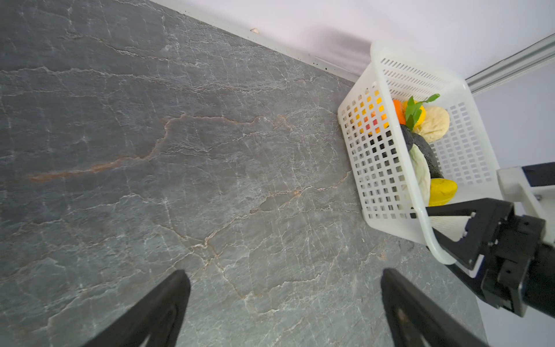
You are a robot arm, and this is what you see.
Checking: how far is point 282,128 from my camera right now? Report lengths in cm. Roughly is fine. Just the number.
27
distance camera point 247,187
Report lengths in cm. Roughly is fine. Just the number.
23
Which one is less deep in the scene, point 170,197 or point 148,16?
point 170,197
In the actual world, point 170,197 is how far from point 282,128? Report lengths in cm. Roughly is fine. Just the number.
16
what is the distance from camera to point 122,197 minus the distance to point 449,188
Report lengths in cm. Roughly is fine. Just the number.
-15
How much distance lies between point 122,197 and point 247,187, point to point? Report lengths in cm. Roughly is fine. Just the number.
11
